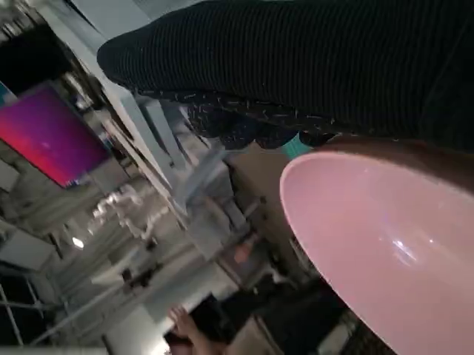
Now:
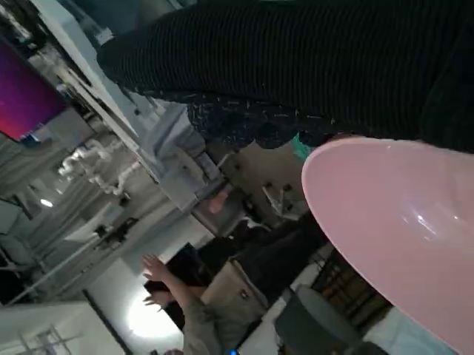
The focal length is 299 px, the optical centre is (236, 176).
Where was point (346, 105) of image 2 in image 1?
on the gripper
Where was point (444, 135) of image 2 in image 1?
on the gripper
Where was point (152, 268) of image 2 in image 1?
[174, 318]
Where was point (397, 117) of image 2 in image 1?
on the gripper
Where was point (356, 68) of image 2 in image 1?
on the gripper
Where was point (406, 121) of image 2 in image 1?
on the gripper
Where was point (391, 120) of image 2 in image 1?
on the gripper
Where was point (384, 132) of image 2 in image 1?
on the gripper
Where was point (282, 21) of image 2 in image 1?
on the gripper
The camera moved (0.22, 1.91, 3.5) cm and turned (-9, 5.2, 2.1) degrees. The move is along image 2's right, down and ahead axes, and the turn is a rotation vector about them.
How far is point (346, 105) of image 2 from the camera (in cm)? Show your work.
In image 1: it moves with the camera, so can't triangulate
Depth by eye: about 5.5 cm
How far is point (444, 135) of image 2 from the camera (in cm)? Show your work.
In image 1: it moves with the camera, so can't triangulate
Depth by eye: about 4.5 cm
